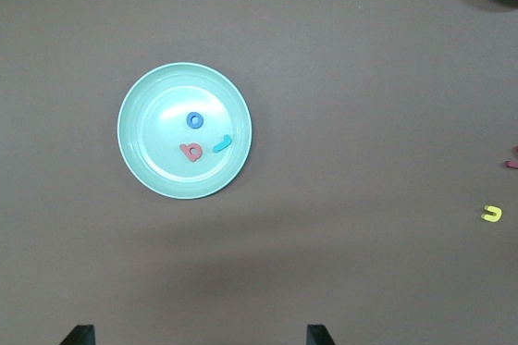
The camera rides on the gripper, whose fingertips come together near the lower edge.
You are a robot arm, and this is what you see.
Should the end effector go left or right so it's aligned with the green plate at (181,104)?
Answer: left
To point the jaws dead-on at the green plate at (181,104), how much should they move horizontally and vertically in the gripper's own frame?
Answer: Left 5.5 centimeters, up 16.7 centimeters
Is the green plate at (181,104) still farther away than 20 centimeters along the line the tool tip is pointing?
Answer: Yes
